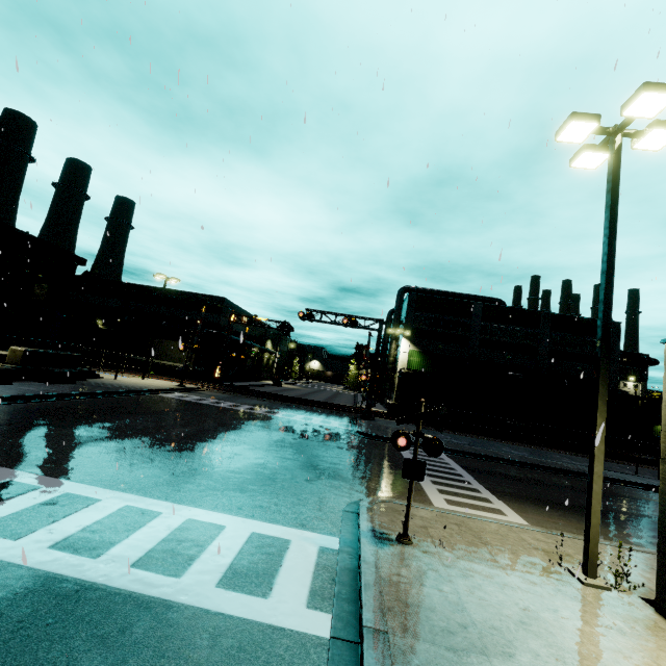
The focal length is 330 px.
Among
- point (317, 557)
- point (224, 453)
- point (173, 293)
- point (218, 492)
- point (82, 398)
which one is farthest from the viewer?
point (173, 293)

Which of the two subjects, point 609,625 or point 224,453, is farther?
point 224,453

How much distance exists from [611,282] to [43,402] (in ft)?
71.9

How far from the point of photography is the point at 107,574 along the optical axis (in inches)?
194

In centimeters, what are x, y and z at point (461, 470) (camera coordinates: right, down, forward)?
(615, 660, 1595)

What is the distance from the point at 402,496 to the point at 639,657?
21.0 feet

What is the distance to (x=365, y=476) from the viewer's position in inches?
487

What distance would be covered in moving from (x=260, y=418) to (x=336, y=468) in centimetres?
989

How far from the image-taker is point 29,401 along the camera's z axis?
1512cm

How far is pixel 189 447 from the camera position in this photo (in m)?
12.2

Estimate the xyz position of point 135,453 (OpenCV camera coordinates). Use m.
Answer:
(-6.28, 3.83, 10.61)

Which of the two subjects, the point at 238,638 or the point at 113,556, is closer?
the point at 238,638

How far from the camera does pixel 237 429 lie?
16.9 metres

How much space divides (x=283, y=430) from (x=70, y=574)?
1411 centimetres

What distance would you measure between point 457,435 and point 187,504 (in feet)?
86.7

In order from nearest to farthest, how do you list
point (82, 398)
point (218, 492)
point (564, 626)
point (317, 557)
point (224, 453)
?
point (564, 626)
point (317, 557)
point (218, 492)
point (224, 453)
point (82, 398)

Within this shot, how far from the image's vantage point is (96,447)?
10477mm

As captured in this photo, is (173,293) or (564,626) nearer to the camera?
(564,626)

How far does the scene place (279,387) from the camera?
5766cm

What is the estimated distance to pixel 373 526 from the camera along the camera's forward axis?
24.5 feet

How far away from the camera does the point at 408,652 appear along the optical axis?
4066 millimetres

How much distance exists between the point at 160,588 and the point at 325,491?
18.8 feet

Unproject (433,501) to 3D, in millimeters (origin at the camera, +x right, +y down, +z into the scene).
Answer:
(3254, 5445, 10789)
